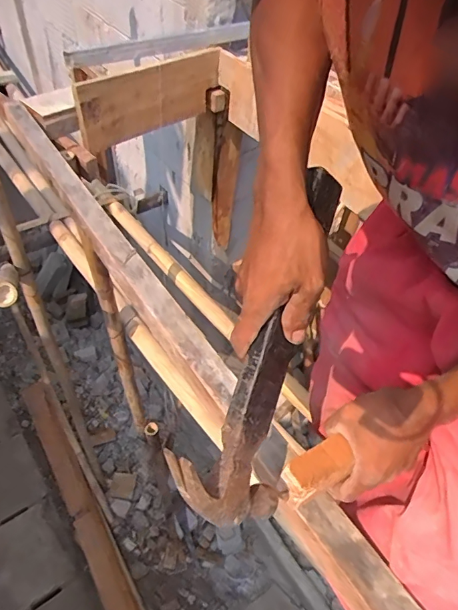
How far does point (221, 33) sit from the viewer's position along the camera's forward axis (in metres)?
1.269

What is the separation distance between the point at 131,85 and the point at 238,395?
3.247 feet

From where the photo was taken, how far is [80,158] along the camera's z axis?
38.90 inches

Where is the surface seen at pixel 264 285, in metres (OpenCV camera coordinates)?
(0.027, -0.015, 0.339)

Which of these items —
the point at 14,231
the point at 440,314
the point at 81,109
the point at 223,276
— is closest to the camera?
the point at 440,314

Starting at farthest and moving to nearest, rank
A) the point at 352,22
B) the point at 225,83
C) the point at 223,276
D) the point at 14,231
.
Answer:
the point at 223,276
the point at 14,231
the point at 225,83
the point at 352,22

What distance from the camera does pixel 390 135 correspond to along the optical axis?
0.273 metres

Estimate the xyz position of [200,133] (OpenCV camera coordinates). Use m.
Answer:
(-0.096, -0.579, 1.486)

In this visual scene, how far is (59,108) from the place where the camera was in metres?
1.020

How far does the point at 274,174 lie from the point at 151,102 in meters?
0.922

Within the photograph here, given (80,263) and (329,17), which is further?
(80,263)

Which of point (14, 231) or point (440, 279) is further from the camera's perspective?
point (14, 231)

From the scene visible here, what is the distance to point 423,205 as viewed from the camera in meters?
0.300

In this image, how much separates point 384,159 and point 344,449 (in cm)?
28.1

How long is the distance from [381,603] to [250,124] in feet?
3.666

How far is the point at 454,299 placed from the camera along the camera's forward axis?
16.43 inches

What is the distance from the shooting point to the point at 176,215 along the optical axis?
207.4 cm

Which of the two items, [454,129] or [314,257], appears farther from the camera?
[314,257]

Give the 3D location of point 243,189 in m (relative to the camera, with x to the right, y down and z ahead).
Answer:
(0.053, -0.429, 1.630)

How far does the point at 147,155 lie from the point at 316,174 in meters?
1.786

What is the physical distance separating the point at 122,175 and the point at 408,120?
7.305 feet

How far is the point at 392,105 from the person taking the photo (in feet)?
0.822

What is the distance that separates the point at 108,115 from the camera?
1075mm
